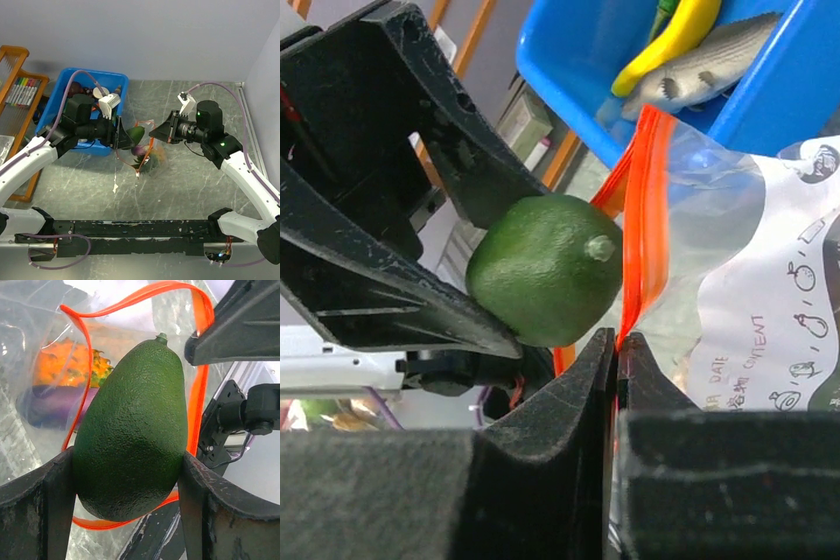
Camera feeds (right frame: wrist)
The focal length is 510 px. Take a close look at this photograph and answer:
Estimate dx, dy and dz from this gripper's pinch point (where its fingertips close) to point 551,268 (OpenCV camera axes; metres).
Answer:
(-0.020, -0.022, 0.022)

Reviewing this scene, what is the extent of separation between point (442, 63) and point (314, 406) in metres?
0.87

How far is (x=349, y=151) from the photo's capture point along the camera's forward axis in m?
0.21

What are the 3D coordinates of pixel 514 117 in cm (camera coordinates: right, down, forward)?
(-5.4, -20.4, 64.9)

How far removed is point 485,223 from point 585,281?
9.9 centimetres

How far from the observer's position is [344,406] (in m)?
0.94

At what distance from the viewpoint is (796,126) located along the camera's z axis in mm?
326

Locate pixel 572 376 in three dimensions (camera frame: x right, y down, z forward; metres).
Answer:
(0.003, 0.021, 0.111)

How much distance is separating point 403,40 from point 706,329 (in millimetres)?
158

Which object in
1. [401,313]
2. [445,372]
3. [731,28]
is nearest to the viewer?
[401,313]

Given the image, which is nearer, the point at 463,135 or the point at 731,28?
the point at 463,135

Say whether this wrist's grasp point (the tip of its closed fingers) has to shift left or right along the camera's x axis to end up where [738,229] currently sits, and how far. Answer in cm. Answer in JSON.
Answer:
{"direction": "right", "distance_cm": 3.8}

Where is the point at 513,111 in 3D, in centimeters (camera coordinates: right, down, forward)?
(-5.5, -21.2, 65.3)

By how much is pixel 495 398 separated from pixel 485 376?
83mm

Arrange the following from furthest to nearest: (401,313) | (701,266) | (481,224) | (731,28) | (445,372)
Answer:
(445,372) > (731,28) > (481,224) > (401,313) > (701,266)

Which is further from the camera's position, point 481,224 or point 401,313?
point 481,224

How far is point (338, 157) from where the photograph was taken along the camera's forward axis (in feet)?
0.68

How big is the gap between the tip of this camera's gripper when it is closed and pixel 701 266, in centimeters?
3.4

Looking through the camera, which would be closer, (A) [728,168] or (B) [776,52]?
(A) [728,168]

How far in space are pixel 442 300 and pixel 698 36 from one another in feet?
1.31

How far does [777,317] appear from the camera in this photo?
15.4cm

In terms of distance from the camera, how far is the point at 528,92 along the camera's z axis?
0.64 meters

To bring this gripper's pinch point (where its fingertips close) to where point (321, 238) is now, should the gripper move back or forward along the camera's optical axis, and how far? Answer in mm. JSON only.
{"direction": "forward", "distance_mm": 28}

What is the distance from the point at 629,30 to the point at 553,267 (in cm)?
45.5

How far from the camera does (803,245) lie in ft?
0.50

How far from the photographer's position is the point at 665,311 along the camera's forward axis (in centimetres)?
14.7

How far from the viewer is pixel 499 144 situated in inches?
8.69
